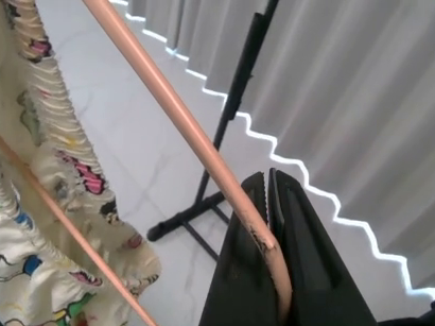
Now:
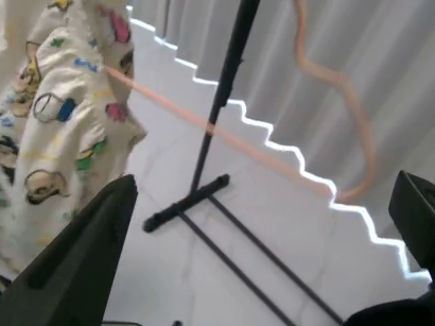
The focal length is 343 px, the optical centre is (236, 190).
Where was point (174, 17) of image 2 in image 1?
[186, 29]
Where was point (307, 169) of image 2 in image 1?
[311, 183]
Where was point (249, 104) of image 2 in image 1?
[254, 117]
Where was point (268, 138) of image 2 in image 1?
[273, 151]
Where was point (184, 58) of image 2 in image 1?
[194, 70]
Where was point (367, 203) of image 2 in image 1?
[370, 218]
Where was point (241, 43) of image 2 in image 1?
[252, 59]
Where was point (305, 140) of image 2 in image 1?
[309, 154]
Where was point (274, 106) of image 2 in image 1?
[279, 120]
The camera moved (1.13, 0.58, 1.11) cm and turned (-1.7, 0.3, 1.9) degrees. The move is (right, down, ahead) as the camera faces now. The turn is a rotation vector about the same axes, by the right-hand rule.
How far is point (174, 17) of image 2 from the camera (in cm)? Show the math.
In image 1: (186, 29)
Lens distortion: small
With the camera's turn undone = (186, 29) rotated by (1.7, -0.3, -1.9) degrees = (178, 18)
Shift in x = 178 - 174 = 4 px, too small to triangulate
Estimated depth: about 177.7 cm
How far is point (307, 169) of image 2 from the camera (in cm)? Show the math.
In image 1: (311, 183)
Lens distortion: small
With the camera's turn undone = (311, 183) rotated by (1.7, -0.3, -1.9) degrees = (309, 170)
Shift in x = 309 - 307 = 2 px, too small to triangulate
Estimated depth: about 157.3 cm
